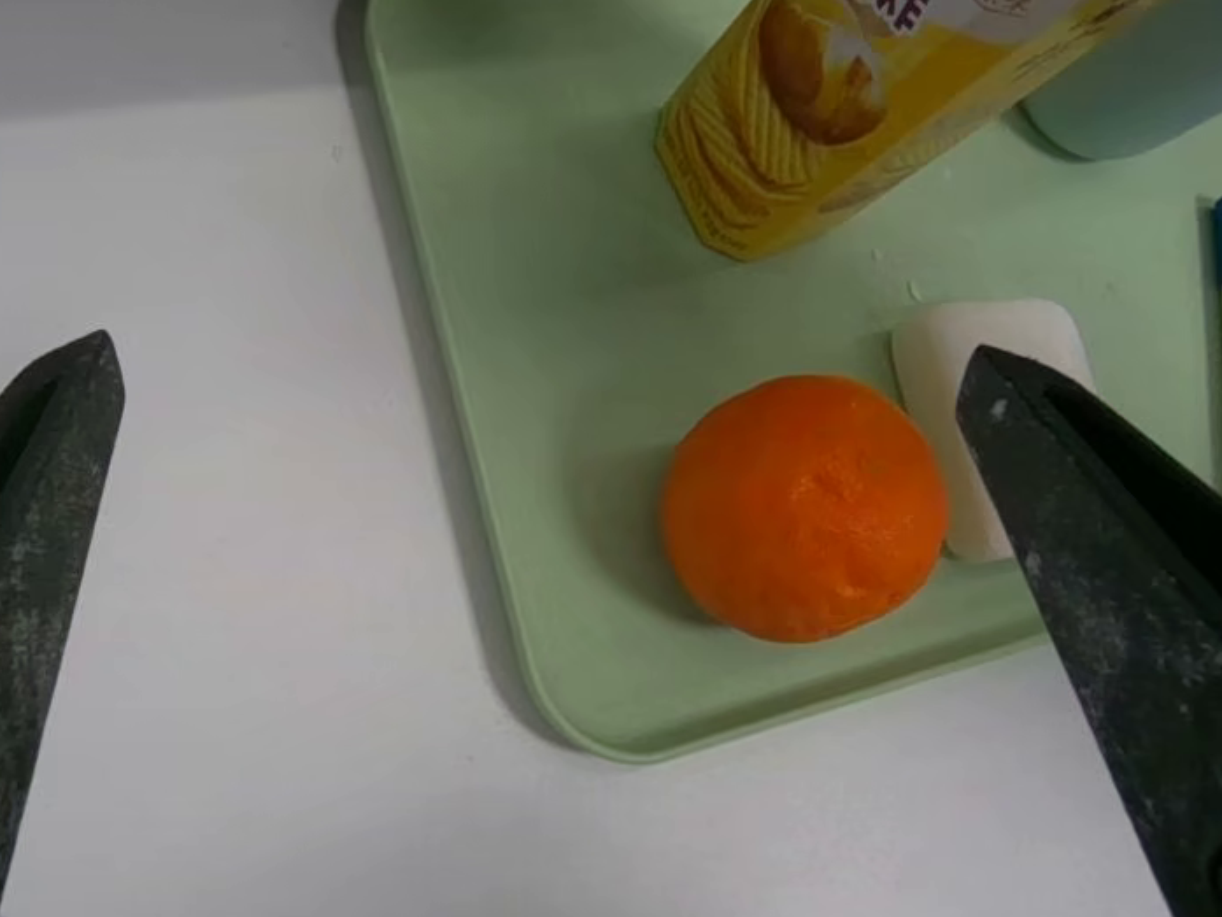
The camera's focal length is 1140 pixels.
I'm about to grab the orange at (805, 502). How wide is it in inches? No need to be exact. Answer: about 3 in
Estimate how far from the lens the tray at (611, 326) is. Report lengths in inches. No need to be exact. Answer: about 14 in
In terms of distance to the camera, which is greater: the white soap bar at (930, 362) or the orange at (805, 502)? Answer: the white soap bar
